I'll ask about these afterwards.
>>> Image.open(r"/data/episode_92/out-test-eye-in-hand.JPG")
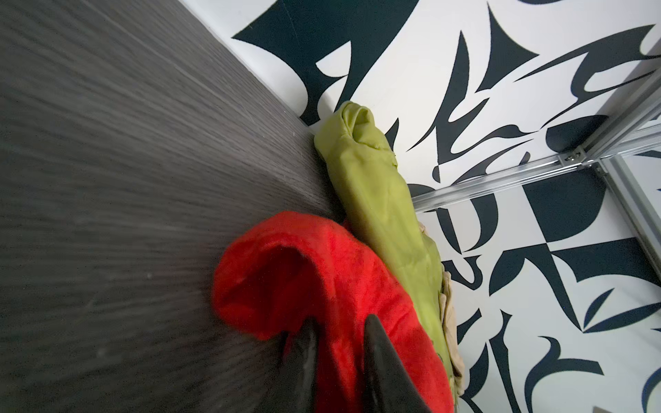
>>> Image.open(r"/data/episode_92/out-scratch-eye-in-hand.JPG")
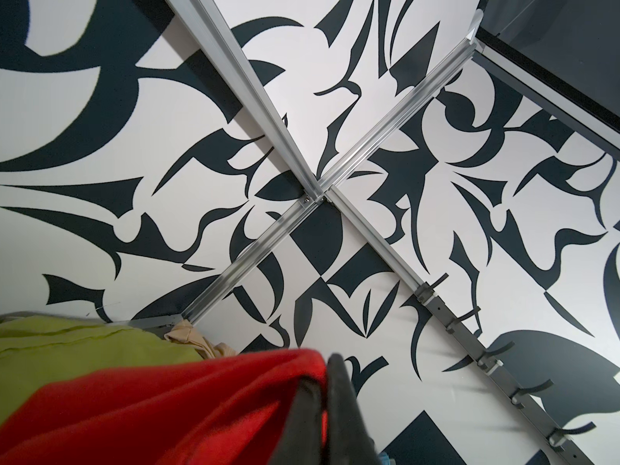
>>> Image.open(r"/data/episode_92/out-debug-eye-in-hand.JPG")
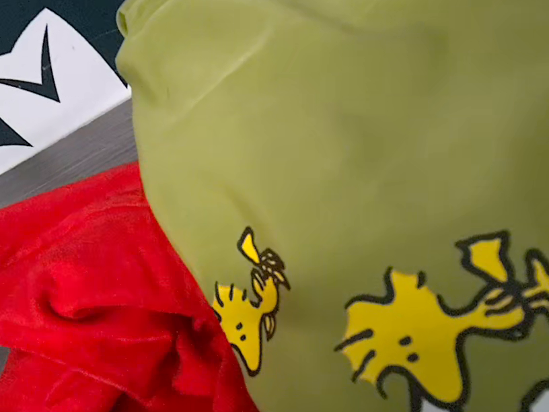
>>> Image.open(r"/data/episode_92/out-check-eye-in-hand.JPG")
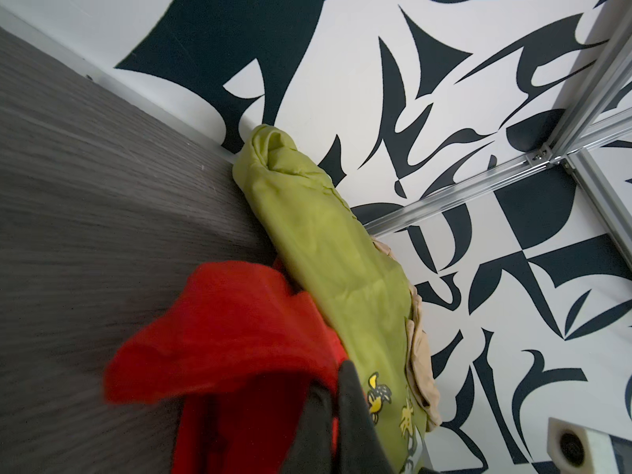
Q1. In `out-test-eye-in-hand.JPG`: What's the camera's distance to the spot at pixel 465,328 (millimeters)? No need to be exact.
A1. about 525 millimetres

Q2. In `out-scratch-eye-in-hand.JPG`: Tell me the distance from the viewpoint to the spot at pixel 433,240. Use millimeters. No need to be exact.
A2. about 580 millimetres

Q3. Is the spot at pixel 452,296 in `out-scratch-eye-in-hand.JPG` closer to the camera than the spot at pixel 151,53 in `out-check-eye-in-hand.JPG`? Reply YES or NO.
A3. NO

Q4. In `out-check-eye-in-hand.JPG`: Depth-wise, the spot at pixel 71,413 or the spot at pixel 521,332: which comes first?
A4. the spot at pixel 71,413

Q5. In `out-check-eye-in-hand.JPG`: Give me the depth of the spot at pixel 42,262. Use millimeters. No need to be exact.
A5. about 110 millimetres

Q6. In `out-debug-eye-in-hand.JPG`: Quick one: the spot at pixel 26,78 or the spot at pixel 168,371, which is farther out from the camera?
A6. the spot at pixel 26,78

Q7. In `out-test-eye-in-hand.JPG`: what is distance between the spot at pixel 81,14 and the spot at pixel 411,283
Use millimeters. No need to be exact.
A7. about 210 millimetres

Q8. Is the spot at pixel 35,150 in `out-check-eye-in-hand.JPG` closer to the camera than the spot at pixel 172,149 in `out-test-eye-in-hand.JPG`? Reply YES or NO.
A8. NO

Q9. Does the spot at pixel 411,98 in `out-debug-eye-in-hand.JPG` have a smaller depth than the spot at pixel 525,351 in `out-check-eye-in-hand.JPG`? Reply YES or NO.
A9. YES

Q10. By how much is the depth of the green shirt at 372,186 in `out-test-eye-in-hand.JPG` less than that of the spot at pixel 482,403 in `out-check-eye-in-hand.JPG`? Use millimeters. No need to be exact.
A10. 320 millimetres

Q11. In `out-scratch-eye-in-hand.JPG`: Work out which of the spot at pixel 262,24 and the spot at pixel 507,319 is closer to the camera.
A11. the spot at pixel 262,24

